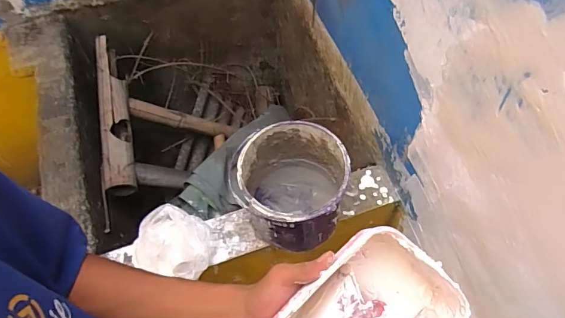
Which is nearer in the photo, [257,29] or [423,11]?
[423,11]

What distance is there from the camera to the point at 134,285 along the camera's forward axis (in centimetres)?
42.2

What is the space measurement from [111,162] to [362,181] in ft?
2.065

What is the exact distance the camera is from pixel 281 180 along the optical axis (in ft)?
2.785

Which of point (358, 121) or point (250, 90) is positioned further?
point (250, 90)

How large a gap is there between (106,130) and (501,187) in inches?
37.22

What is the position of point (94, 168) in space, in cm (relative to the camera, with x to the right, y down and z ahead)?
(-47.5, 2.5, 104.7)

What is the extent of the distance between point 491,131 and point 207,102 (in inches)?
47.18

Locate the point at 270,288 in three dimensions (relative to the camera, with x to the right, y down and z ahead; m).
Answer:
(-0.011, 0.125, 0.388)

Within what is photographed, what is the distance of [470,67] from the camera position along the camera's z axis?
0.495 m

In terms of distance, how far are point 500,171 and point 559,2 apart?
8.24 inches

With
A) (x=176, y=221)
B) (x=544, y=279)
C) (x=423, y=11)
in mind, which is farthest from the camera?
(x=176, y=221)

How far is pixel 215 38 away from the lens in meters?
1.481

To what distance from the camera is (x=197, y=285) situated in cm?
42.6

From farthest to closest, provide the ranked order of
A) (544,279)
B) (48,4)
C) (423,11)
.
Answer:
(48,4), (423,11), (544,279)

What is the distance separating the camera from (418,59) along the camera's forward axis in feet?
2.002

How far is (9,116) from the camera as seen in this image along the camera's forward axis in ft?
4.524

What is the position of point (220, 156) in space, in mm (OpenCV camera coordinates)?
(-176, -6, 1181)

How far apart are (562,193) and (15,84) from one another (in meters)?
1.496

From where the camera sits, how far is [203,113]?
1.550m

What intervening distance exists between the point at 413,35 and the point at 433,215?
1.005 feet

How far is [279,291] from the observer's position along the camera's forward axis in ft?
1.262
